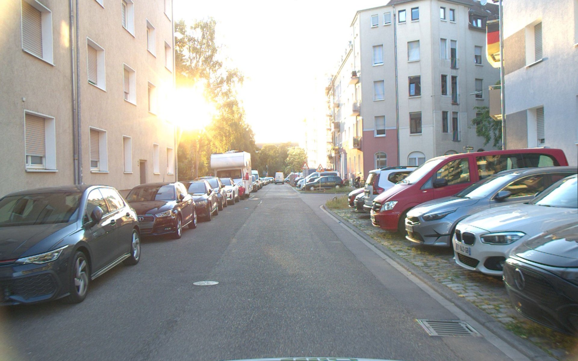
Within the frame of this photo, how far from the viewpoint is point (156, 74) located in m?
27.2

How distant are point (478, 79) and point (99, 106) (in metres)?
42.5

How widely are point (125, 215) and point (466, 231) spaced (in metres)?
5.50

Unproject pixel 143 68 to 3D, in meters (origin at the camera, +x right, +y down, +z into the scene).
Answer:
(-7.55, -5.22, 24.40)

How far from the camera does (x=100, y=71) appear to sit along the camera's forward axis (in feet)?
63.0

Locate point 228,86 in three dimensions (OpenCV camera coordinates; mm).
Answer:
(-6202, -8326, 46371)

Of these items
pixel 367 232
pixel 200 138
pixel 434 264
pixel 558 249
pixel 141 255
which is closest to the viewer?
pixel 558 249

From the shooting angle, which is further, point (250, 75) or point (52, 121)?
point (250, 75)

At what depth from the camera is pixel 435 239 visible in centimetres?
906

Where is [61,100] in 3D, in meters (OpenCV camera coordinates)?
(-7.26, -2.31, 15.18)

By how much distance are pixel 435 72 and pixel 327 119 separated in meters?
29.9

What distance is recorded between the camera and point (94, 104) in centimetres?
1797

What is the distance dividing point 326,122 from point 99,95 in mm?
59232

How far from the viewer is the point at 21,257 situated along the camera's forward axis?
17.7ft

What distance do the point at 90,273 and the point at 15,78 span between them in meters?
8.45

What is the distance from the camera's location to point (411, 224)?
980 cm

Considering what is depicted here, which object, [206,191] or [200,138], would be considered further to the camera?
[200,138]

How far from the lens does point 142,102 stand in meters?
24.1

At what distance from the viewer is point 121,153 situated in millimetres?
20810

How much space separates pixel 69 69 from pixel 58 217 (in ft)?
35.9

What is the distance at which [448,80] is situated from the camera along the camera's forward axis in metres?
48.4

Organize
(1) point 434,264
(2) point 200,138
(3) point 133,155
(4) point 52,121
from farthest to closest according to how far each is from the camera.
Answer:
(2) point 200,138
(3) point 133,155
(4) point 52,121
(1) point 434,264

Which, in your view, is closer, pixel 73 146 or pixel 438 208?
pixel 438 208
